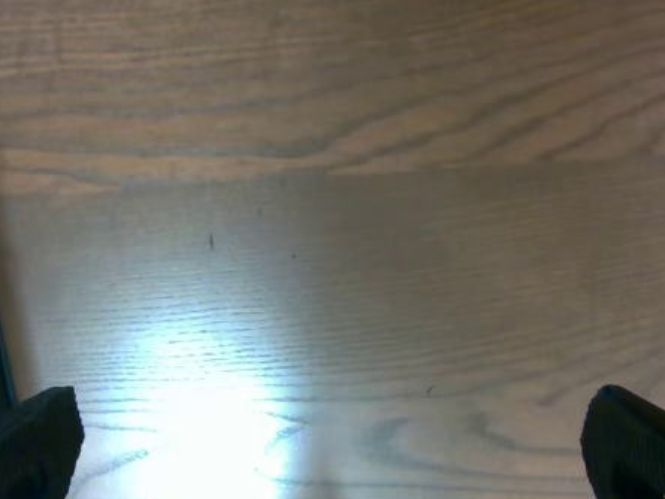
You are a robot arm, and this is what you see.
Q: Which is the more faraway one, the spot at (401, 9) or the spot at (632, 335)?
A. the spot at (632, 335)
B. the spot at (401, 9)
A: A
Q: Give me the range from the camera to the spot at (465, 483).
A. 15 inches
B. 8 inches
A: A
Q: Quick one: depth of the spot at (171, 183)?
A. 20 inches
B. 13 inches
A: B
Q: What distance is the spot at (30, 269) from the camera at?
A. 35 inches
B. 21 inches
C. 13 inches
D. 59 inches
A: C
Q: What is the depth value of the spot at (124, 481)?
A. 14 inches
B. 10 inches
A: A
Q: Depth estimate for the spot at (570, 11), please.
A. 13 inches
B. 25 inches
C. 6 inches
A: A
